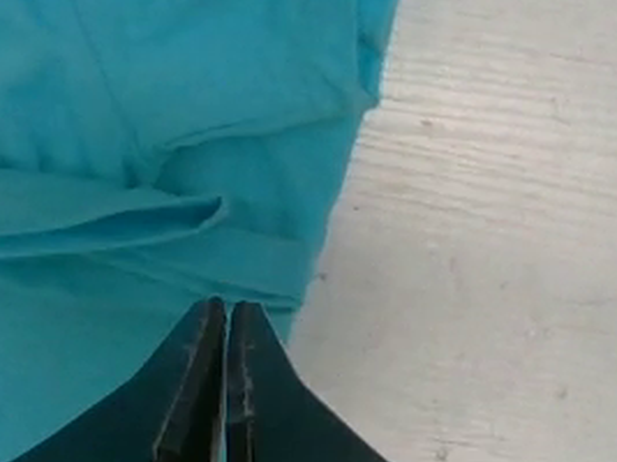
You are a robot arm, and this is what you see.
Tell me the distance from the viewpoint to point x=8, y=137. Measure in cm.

Depth: 29.6 cm.

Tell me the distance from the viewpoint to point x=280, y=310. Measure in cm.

Depth: 29.2 cm.

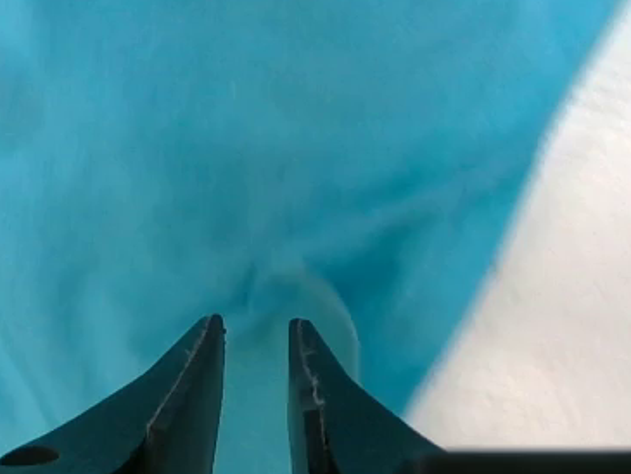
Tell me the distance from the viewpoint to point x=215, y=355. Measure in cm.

Depth: 14.7 cm.

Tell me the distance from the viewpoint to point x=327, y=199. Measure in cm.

Depth: 17.7 cm.

